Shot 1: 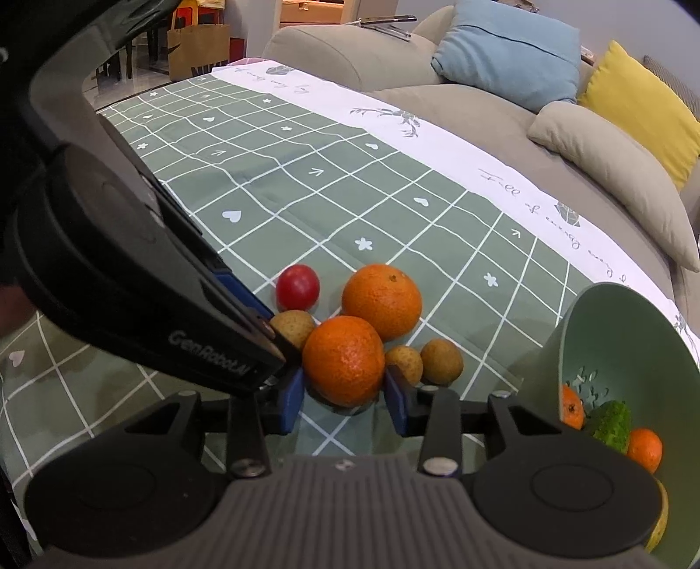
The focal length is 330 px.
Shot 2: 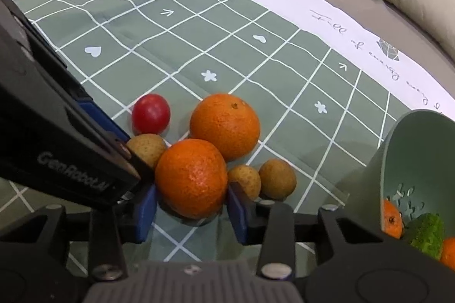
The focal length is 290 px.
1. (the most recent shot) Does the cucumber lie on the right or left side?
right
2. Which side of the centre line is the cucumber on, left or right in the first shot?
right
